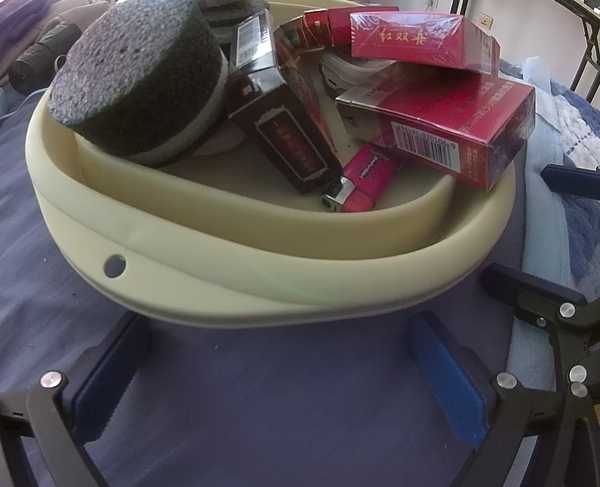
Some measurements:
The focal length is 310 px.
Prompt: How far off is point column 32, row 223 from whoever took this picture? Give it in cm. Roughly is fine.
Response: about 14 cm

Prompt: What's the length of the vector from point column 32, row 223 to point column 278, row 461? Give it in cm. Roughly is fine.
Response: about 19 cm

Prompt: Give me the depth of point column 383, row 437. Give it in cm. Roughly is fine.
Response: about 10 cm

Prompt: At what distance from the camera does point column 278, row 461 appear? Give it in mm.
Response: about 97 mm

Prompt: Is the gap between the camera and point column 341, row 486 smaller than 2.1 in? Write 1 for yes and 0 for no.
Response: 0

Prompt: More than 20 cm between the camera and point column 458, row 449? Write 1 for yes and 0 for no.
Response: 0

